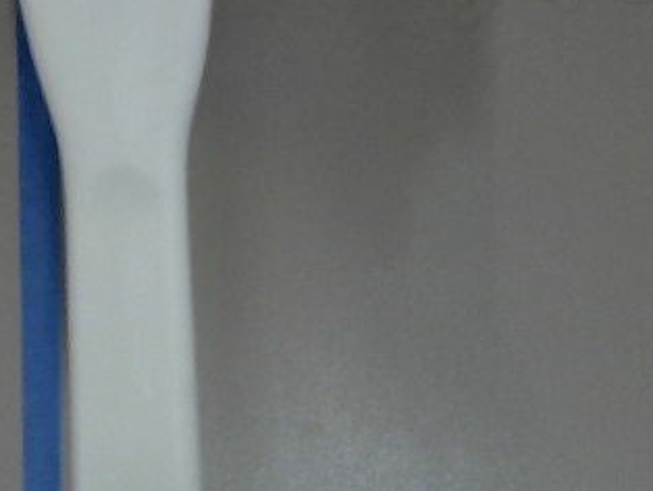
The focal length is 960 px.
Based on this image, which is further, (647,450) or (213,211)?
(647,450)

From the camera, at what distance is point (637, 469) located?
27.4cm

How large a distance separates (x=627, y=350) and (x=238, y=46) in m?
0.130

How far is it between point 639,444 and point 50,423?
0.157m

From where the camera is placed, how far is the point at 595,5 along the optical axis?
0.238 m

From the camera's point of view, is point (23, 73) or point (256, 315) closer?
point (23, 73)

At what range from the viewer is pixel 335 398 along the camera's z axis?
25.9cm

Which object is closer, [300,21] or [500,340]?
[300,21]

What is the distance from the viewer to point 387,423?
262 mm

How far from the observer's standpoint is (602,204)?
252 millimetres

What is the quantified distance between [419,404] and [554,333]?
4.0 cm

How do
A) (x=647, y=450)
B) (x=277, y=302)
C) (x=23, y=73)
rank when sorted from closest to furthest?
(x=23, y=73)
(x=277, y=302)
(x=647, y=450)

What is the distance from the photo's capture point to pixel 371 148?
9.51 inches

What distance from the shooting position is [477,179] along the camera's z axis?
0.809 feet

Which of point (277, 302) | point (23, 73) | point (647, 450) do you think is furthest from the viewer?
point (647, 450)

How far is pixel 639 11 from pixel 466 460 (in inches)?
4.91

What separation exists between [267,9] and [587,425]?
0.139 m

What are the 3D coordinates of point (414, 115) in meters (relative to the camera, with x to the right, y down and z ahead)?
(0.022, -0.032, 0.240)

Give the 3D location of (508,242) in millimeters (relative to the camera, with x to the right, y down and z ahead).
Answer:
(46, -1, 252)

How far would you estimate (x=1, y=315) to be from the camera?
243 mm

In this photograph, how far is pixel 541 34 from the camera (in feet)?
0.781

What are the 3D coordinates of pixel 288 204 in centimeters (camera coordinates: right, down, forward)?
(-1.0, -1.0, 24.3)
